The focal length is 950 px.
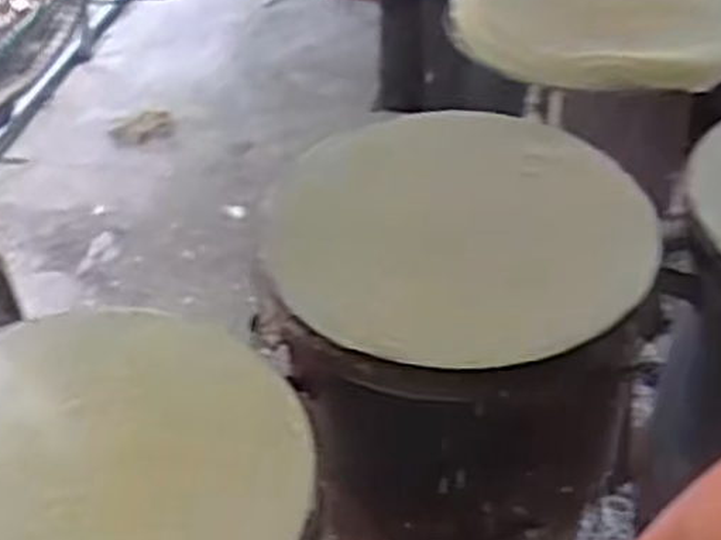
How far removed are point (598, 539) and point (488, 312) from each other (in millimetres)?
943

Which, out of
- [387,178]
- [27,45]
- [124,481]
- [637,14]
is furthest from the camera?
[27,45]

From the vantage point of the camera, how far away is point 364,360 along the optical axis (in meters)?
0.834

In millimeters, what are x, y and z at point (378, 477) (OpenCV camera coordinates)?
(19, 217, 985)

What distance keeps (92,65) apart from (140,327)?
2.005 m

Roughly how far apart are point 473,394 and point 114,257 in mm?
1598

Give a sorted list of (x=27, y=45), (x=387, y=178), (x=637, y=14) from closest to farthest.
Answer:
(x=387, y=178)
(x=637, y=14)
(x=27, y=45)

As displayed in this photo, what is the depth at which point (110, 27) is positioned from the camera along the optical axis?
2756mm

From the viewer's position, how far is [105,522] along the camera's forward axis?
719 millimetres

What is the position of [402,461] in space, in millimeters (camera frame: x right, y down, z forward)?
(43, 196, 963)

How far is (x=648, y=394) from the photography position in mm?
1422

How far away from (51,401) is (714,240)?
682mm

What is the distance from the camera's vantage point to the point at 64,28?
2637 mm

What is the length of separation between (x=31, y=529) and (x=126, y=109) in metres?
2.102

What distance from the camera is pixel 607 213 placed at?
96.1 cm

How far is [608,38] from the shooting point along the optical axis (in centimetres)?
114.2

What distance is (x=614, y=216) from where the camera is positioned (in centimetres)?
96.2

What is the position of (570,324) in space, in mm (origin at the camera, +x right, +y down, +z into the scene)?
(188, 49, 833)

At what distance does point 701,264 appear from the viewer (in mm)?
1019

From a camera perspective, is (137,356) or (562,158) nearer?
(137,356)

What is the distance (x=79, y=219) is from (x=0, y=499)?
1889 millimetres
